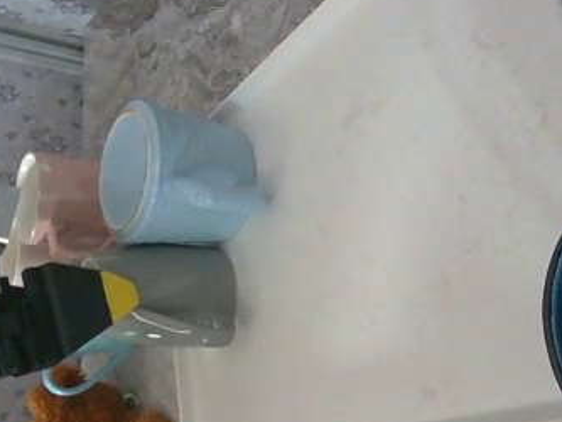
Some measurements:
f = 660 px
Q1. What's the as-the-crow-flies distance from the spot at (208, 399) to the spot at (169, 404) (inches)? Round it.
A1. 3 inches

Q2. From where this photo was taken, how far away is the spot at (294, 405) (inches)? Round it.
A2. 17 inches

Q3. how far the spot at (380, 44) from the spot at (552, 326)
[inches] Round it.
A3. 9 inches

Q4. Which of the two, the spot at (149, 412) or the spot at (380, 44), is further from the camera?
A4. The spot at (149, 412)

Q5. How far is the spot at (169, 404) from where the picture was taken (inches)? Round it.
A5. 23 inches

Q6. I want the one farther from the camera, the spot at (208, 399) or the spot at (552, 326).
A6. The spot at (208, 399)

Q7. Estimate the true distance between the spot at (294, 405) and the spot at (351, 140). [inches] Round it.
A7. 7 inches

